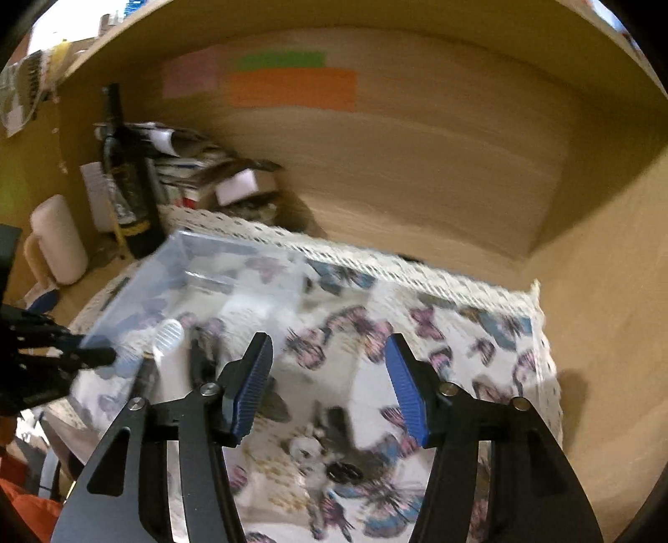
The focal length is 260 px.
Input: Please report how much more distance separates the camera from point column 128, row 188 than from point column 501, row 373.
Output: Approx. 40 millimetres
Input: Please tell me the depth of point column 212, row 331 as seen from the camera.
Output: Approx. 257 millimetres
Input: How far away does point column 404, row 104 sit from the point where this was shot?
Output: Approx. 270 millimetres
Input: Determine whether point column 225, row 122 is positioned at a distance of less than 830 millimetres from the camera.
Output: Yes
Input: In this picture, how far from the camera is point column 375, row 133?
Output: Approx. 309 millimetres
Input: Quick one: depth of point column 231, row 191?
Output: Approx. 351 millimetres
Input: Using depth, how far is point column 212, row 331 from point column 225, row 122?
Output: Approx. 339 millimetres
